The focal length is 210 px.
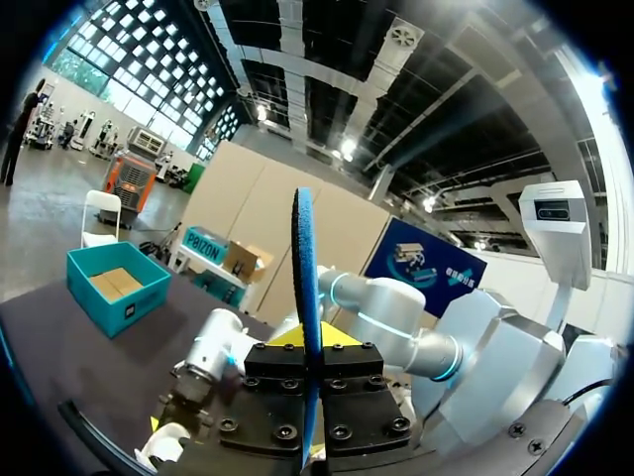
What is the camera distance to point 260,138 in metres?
7.702

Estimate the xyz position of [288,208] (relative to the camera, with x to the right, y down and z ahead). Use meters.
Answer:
(-0.299, -0.386, 2.323)

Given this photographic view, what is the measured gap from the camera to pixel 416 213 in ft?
26.401

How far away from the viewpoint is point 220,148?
2.355 m

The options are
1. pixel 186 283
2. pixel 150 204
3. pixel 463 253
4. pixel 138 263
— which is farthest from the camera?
pixel 150 204

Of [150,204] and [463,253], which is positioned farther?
[150,204]

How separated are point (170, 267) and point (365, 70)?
554.8 centimetres

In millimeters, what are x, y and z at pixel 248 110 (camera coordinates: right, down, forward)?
(-2947, -5810, 7522)

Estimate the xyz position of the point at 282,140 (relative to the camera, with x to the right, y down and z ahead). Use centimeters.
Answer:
(-132.1, -417.1, 772.2)

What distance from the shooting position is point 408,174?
7.340 metres

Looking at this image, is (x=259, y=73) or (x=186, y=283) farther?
(x=259, y=73)

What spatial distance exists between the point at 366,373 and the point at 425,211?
9.293m

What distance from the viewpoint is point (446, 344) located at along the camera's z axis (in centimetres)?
37.4

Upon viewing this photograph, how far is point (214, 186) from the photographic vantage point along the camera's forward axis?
2362 mm

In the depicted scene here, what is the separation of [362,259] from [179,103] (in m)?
8.295

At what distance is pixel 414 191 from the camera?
7.856 meters

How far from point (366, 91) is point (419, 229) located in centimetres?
432.6

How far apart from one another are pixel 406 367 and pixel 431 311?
5.035ft

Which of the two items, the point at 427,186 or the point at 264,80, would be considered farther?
the point at 427,186

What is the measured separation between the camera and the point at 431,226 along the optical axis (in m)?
7.922

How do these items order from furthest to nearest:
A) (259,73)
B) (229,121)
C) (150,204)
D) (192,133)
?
1. (229,121)
2. (192,133)
3. (259,73)
4. (150,204)

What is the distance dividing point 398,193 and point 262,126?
6.403 m

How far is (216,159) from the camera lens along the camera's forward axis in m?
2.356
